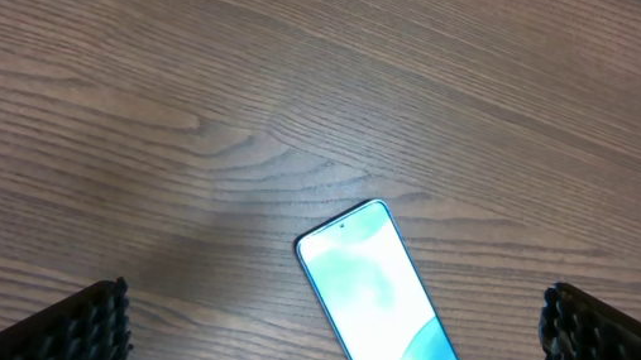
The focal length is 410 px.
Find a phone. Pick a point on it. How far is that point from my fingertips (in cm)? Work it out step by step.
Where the fingertips would meet: pixel (318, 306), depth ≈ 9.5 cm
Phone: pixel (353, 255), depth ≈ 29.8 cm
Ahead = object depth − fingertip depth = 29.8 − 9.5 = 20.3 cm
Right of the fingertips ≈ 2.3 cm
Down from the fingertips ≈ 3.5 cm
Straight-line distance = √(ahead² + right² + down²) = √(20.3² + 2.3² + 3.5²) = 20.7 cm
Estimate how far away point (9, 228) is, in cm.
25.4
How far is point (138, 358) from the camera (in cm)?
26.5
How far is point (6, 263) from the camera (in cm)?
25.2
